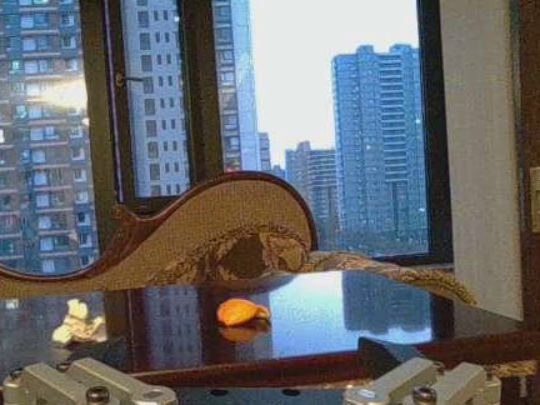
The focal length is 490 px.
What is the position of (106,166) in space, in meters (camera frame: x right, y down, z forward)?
(-0.796, -0.176, 2.328)

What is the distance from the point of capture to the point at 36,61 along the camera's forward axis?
7.457 ft

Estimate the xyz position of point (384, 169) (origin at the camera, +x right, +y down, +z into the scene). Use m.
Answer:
(0.570, -0.165, 2.547)

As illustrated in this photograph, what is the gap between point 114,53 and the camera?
2.249 metres

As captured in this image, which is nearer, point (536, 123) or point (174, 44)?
point (536, 123)

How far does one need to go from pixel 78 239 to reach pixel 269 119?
111.0cm

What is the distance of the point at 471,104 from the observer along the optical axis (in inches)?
73.59

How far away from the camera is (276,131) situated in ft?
8.076

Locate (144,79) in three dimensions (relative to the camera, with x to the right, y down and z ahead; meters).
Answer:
(-0.605, -0.593, 2.333)

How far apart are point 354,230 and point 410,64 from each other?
888mm

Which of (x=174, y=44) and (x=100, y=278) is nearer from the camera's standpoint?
(x=100, y=278)

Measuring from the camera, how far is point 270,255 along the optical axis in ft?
5.136

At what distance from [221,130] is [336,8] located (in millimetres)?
849

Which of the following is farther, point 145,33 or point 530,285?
point 145,33

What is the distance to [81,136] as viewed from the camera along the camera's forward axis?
230.9cm

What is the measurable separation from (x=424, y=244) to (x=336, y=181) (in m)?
0.554

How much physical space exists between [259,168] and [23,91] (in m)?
1.197

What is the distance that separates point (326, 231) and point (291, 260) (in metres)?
0.960

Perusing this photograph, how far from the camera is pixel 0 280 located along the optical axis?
1.611 m

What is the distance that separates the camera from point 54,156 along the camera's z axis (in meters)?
2.282

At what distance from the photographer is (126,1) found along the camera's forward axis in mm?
2311
